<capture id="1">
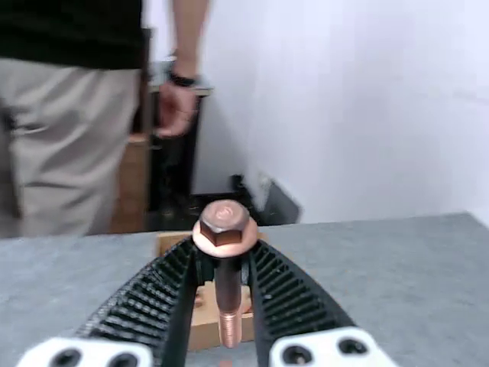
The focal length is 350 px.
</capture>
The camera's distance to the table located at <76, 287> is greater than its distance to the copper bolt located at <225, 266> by 30.8 cm.
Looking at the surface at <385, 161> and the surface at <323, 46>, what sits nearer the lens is the surface at <385, 161>.
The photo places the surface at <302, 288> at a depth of 9.7 cm.
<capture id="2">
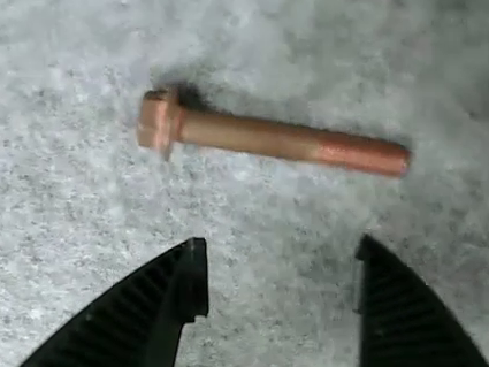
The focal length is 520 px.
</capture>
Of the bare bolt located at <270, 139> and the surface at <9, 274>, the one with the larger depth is the surface at <9, 274>.
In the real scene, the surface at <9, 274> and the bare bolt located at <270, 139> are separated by 11.6 cm, point to point.
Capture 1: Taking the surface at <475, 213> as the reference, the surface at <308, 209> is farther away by 53.2 cm.
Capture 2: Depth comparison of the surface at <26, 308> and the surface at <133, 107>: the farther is the surface at <26, 308>.
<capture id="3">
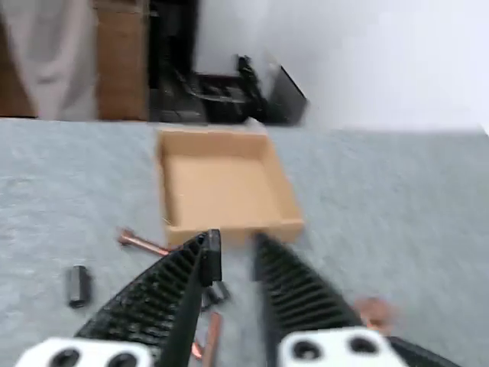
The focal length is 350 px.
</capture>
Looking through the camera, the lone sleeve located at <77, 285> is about 32.9 cm away.
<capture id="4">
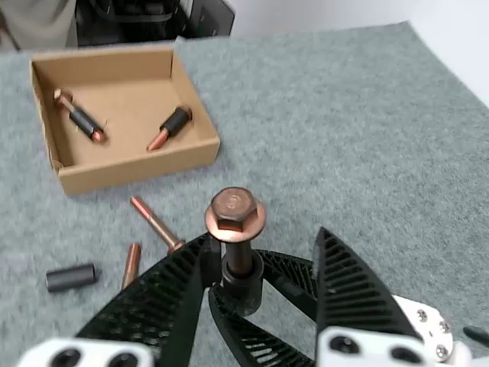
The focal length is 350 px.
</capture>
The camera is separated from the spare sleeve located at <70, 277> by 27.9 cm.
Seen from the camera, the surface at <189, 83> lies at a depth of 37.8 cm.
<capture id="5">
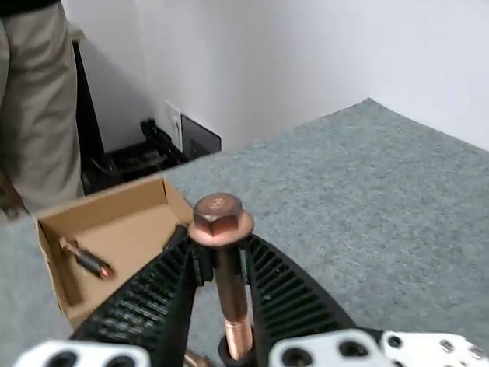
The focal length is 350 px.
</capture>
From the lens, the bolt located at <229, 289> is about 13.2 cm away.
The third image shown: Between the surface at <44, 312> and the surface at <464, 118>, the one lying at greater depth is the surface at <464, 118>.
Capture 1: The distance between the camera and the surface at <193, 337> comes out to 34.6 cm.
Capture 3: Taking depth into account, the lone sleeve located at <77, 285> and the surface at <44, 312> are 3.4 cm apart.
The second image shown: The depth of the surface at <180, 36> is 13.6 cm.
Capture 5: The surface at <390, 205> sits 44.4 cm from the camera.
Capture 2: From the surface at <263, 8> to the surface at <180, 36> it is 2.3 cm.
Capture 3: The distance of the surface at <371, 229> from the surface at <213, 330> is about 24.0 cm.
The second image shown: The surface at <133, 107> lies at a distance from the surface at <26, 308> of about 10.6 cm.
